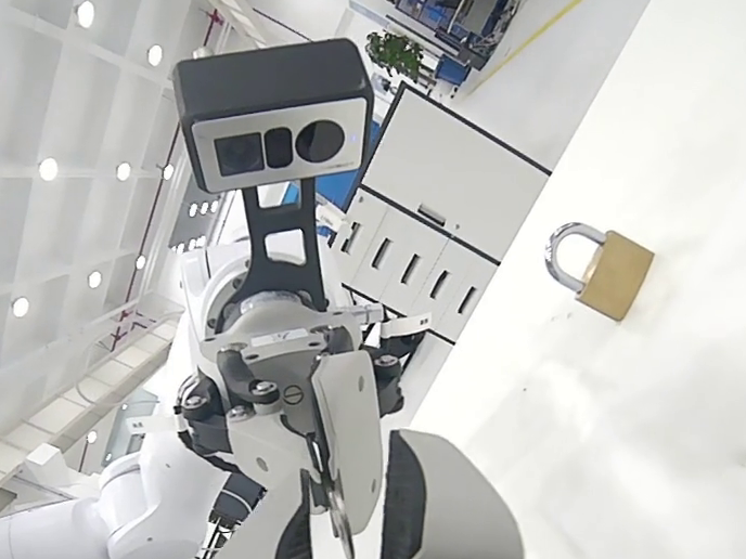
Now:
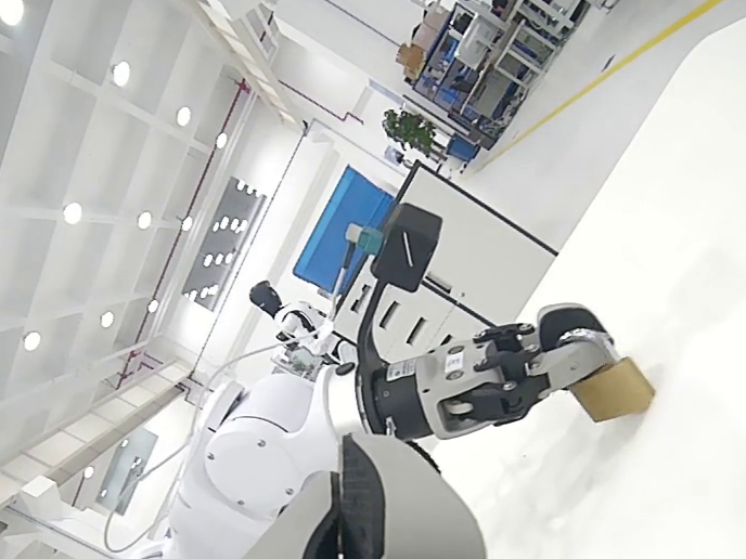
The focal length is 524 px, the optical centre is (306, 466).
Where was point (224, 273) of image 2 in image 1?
[211, 222]
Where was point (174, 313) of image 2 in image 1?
[162, 268]
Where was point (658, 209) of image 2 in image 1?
[658, 102]
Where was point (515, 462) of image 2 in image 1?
[508, 397]
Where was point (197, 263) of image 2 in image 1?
[183, 214]
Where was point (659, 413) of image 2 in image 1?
[662, 330]
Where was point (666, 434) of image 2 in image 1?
[670, 354]
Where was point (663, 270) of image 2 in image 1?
[664, 169]
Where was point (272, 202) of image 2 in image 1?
hidden
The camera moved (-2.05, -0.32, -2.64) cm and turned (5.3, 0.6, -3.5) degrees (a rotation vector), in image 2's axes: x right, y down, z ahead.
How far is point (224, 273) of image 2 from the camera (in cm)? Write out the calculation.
Same point in image 1: (211, 222)
Lens distortion: small
With the camera's turn undone = (211, 222) rotated by (-5.3, -0.6, 3.5) degrees = (222, 273)
Parallax in x = 222 - 224 = -2 px, too small to triangulate
Depth ≈ 593.7 cm
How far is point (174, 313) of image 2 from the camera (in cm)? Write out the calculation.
Same point in image 1: (162, 268)
Lens distortion: small
With the camera's turn undone = (162, 268) rotated by (-5.3, -0.6, 3.5) degrees = (171, 313)
Parallax in x = 171 - 174 = -3 px, too small to triangulate
Depth ≈ 608.1 cm
